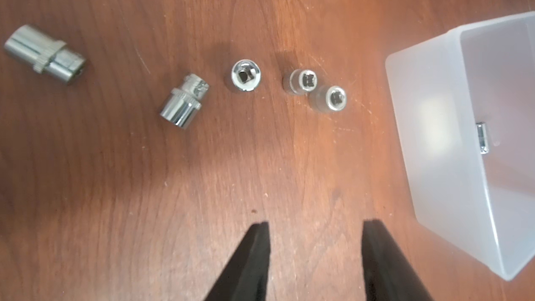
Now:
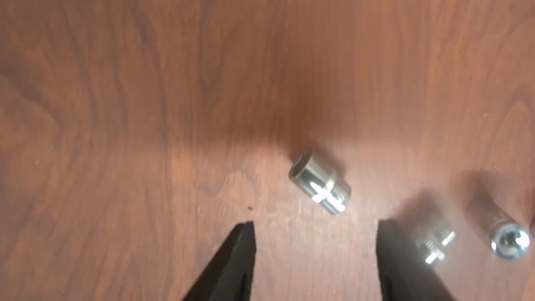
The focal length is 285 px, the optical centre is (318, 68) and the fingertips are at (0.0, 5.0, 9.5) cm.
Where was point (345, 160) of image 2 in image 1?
[85, 40]
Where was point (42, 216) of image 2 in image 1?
out of view
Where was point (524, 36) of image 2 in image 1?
out of view
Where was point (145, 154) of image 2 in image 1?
out of view
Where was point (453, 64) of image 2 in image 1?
out of view
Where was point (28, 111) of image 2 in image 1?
out of view
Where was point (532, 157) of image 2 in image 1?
[267, 28]
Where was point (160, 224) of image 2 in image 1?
out of view
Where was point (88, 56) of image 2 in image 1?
out of view
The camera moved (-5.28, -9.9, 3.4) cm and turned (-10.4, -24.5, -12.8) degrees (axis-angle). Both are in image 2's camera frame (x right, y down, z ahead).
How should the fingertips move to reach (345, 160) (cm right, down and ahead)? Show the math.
Match in image 1: (85, 40)
Lens distortion: small
With the camera's turn undone = (85, 40) rotated by (10.4, 24.5, 12.8) degrees = (251, -34)
Parallax in y = -34 - 160 = -194 px
Pixels from centre = -34 - 68 = -102 px
Depth = (focal length * move down - pixels from centre * move ahead) / parallax = (285 * (-9.9) - (-102) * 3.4) / (-194) = (-2821.5 - (-346.8)) / (-194) = -2474.7 / (-194) = 12.8 cm
Right of the camera ~ 1.2 cm
Down from the camera ~ 3.8 cm
From the fingertips = (right, down, depth) - fingertips = (1.2, 3.8, 12.8) - (0.0, 5.0, 9.5) = (1.2, -1.2, 3.3) cm
Would closing now pinch that exact spot? no
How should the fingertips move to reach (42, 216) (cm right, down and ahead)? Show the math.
Match in image 1: out of view, so can't triangulate
Estimated depth ~ 12.7 cm
Right of the camera ~ -12.4 cm
Down from the camera ~ 6.2 cm
From the fingertips = (right, down, depth) - fingertips = (-12.4, 6.2, 12.7) - (0.0, 5.0, 9.5) = (-12.4, 1.2, 3.2) cm
Would closing now pinch that exact spot? no
